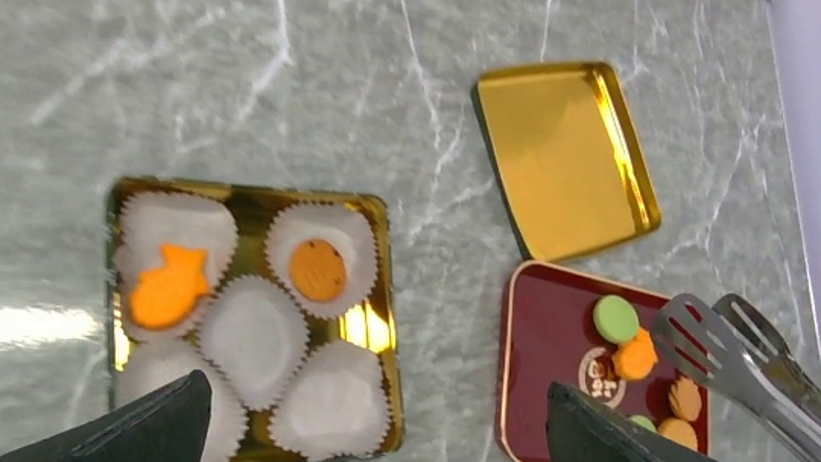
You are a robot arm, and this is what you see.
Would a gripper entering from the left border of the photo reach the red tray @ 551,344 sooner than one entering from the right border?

No

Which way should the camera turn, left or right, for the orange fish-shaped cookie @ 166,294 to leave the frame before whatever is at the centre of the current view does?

Right

